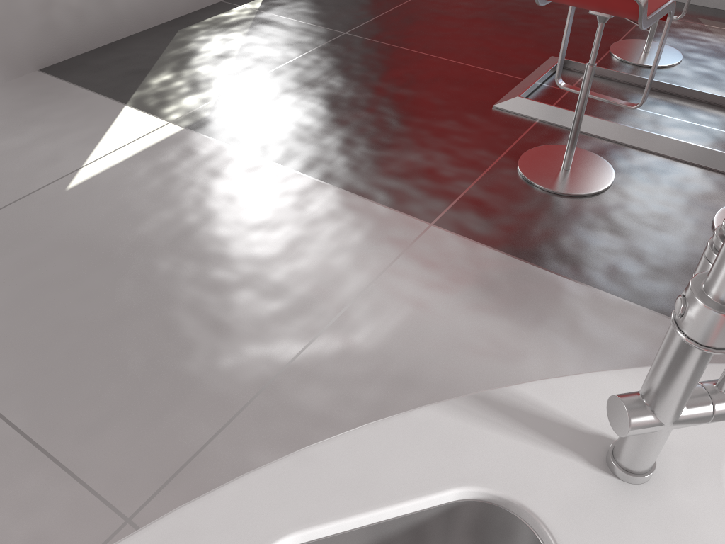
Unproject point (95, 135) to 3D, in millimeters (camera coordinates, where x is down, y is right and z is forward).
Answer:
(-658, -1287, 3032)

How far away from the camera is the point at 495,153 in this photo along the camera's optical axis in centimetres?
291

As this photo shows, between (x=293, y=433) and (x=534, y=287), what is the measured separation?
100 cm

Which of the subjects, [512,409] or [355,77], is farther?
[355,77]

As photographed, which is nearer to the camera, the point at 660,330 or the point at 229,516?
the point at 229,516

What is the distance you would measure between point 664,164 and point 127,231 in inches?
92.1

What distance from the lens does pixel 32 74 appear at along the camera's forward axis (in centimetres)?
357

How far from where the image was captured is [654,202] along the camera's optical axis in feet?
8.57

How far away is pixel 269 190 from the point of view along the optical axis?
8.77ft

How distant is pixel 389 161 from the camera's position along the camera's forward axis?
9.36 feet

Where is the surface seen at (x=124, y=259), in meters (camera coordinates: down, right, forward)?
(-0.05, -0.88, 2.32)

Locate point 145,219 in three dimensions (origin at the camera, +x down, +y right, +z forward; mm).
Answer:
(-211, -869, 2516)

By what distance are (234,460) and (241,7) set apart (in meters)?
3.67

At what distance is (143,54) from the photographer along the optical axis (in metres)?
3.80

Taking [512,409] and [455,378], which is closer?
[512,409]

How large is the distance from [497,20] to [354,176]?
7.18 ft

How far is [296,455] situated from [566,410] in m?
0.32

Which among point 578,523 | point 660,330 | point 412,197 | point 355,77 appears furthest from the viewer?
point 355,77

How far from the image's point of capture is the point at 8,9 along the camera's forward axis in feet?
11.0

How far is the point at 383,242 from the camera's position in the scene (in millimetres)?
2404

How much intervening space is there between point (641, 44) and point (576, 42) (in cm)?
39

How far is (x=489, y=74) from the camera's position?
3587mm

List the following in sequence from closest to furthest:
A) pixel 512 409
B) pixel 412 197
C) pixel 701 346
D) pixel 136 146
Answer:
1. pixel 701 346
2. pixel 512 409
3. pixel 412 197
4. pixel 136 146
